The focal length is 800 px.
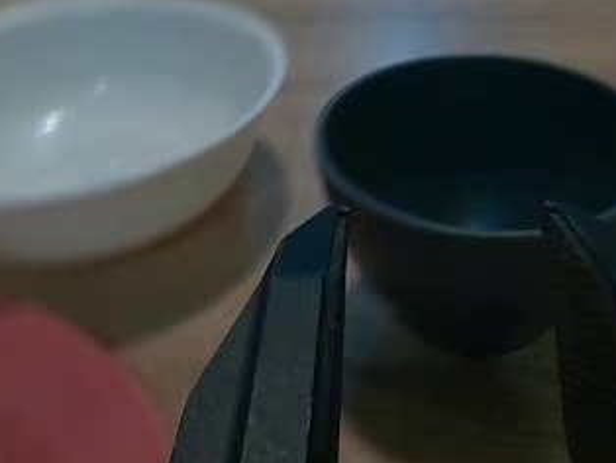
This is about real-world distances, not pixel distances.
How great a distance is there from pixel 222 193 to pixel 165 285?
0.154 feet

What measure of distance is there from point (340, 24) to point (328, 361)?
410 millimetres

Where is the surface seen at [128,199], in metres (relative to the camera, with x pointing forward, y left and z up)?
(0.278, 0.061, 0.011)

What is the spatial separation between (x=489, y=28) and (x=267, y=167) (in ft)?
0.629

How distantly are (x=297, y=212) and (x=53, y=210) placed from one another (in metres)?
0.088

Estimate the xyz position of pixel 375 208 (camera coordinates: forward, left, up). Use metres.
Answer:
(0.214, -0.018, 0.006)

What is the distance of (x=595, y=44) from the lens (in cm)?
42.6

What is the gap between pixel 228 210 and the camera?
316mm

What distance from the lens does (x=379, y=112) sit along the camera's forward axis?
0.904 ft

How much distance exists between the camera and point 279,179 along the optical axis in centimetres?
32.7

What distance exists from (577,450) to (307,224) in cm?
3.9

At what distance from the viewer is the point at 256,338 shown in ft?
0.258

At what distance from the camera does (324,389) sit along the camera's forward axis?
74mm

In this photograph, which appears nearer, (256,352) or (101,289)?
(256,352)

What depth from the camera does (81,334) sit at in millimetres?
265

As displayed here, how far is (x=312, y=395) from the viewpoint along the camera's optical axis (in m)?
0.073

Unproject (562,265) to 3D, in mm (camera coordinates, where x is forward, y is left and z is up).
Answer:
(94, -30, -4)

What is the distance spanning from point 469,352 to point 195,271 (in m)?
0.101

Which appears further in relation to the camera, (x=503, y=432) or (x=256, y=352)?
(x=503, y=432)

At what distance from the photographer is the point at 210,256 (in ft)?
0.974
